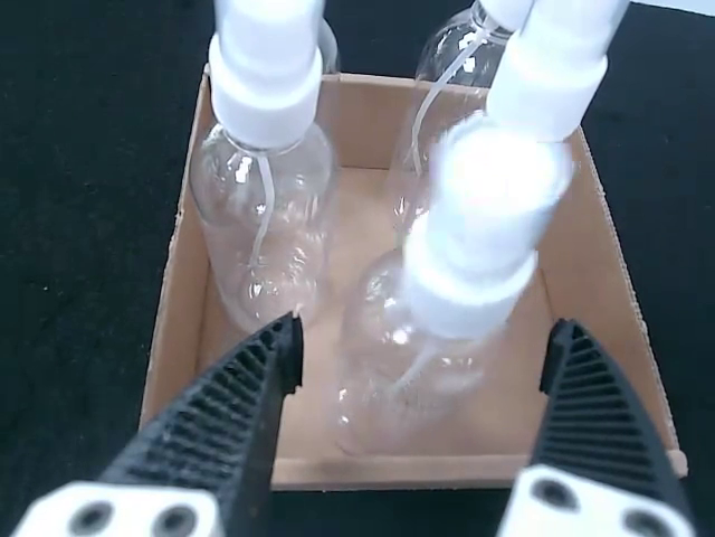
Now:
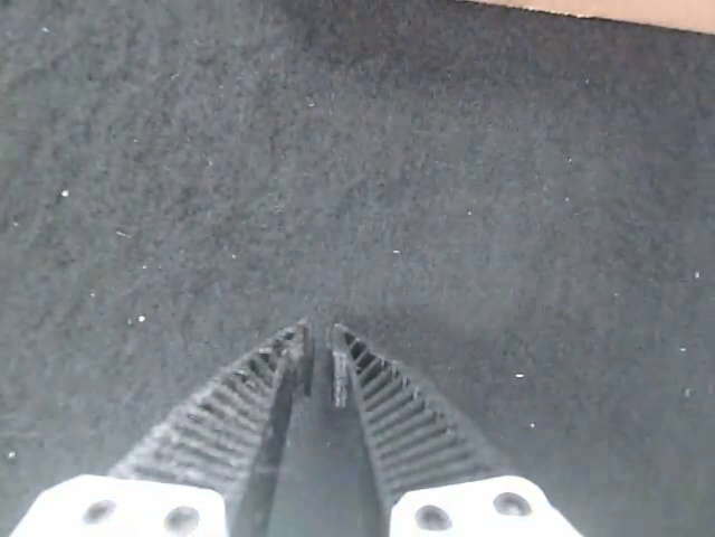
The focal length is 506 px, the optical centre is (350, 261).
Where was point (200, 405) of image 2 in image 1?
on the gripper
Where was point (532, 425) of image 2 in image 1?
out of view
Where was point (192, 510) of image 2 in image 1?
on the gripper
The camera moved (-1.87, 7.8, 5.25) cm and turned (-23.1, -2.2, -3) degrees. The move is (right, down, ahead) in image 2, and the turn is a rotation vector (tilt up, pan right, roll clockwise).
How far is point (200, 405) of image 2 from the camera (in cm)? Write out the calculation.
In image 1: it moves with the camera, so can't triangulate
Estimated depth ≈ 9.8 cm
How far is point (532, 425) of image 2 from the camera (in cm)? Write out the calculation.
In image 1: out of view, so can't triangulate
Estimated depth ≈ 14.2 cm
